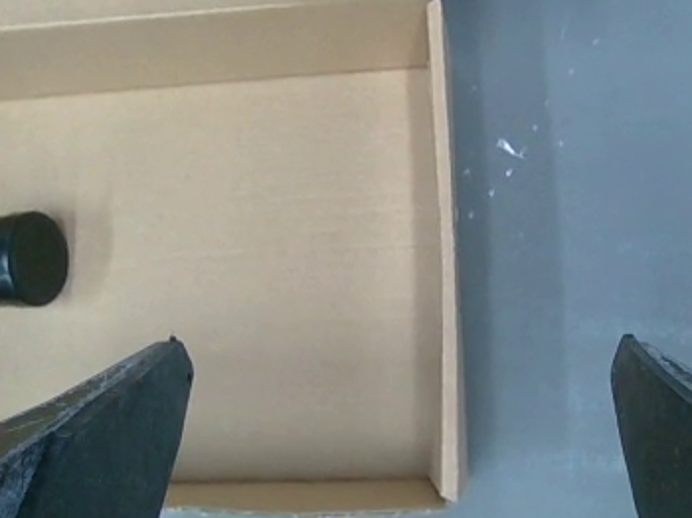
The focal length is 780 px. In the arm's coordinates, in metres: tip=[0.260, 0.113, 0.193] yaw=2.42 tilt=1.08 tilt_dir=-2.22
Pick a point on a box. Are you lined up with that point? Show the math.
Box: at (123, 2)
Where the gripper would land, going straight down: (448, 381)
Error right in the image ≈ -0.123 m
Error up in the image ≈ 0.143 m
Image right, in the arm's axes = (cos(yaw), sin(yaw)) = (cos(2.42), sin(2.42)) = (-0.751, 0.661)
Image up, in the arm's axes = (-sin(yaw), cos(yaw)) = (-0.661, -0.751)
Move = error right × image right + error up × image up = -0.123 × (-0.751, 0.661) + 0.143 × (-0.661, -0.751) = (-0.002, -0.189) m
Goal = tip + move = (0.260, 0.113) + (-0.002, -0.189) = (0.258, -0.076) m
Distance to move = √((-0.002)² + (-0.189)²) = 0.189 m
Lined up (within 0.02 m)? 0.189 ≥ 0.02, so no
